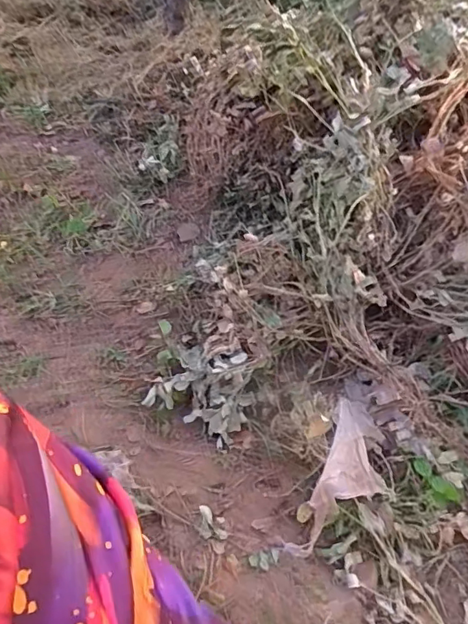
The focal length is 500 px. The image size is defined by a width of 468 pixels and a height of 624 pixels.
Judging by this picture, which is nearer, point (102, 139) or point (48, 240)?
point (48, 240)

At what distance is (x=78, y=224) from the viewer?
1303 millimetres

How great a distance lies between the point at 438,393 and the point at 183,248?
2.176 ft

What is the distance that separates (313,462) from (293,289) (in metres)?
0.31

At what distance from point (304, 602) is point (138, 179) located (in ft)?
3.52

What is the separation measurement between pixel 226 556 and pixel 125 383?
38.1cm

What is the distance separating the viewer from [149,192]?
134.4cm

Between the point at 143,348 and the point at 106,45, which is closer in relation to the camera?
the point at 143,348

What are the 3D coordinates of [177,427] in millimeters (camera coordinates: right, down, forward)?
(-101, 205, 882)

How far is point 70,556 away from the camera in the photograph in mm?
222

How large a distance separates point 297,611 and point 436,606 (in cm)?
19.3

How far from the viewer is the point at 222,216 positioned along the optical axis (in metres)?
1.21

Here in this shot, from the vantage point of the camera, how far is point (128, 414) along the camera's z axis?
92.4cm

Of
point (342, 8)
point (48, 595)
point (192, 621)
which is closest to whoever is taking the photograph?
point (48, 595)

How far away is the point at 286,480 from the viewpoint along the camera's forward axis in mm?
819

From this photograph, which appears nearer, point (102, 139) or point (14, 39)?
point (102, 139)

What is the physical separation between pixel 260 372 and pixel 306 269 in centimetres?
20.5

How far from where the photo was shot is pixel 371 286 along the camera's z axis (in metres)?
0.85

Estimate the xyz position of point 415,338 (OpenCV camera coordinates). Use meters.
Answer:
(0.326, 0.048, 0.888)

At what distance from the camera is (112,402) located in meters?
0.96

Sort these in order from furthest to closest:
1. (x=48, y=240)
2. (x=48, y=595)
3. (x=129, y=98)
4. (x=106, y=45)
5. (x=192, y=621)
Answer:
(x=106, y=45) > (x=129, y=98) > (x=48, y=240) > (x=192, y=621) > (x=48, y=595)

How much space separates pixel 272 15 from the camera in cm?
94.3

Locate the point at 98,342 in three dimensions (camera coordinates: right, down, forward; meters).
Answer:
(-0.295, 0.066, 1.082)
